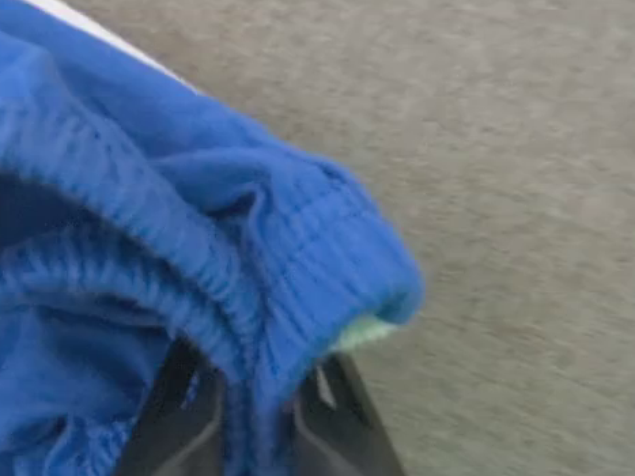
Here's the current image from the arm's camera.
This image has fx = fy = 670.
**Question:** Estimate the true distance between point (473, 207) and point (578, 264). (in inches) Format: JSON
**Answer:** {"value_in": 1.0}

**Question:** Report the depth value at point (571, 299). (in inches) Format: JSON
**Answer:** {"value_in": 5.8}

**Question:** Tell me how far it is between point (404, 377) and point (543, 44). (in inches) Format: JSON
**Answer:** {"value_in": 3.1}

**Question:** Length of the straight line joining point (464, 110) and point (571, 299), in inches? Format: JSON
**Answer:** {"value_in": 1.8}

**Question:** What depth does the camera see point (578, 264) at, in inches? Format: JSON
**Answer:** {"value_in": 5.8}

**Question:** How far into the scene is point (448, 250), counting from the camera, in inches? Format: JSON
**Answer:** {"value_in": 5.8}

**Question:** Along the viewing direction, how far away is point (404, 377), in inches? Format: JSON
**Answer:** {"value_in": 5.7}

